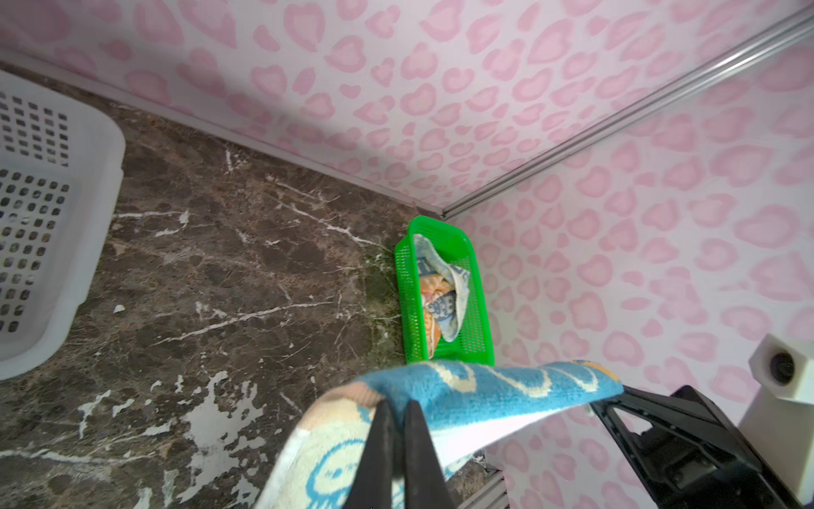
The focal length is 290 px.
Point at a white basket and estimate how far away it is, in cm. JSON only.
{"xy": [63, 142], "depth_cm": 32.8}
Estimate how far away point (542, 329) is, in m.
0.753
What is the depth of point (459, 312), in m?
0.731
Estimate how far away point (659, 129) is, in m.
0.617
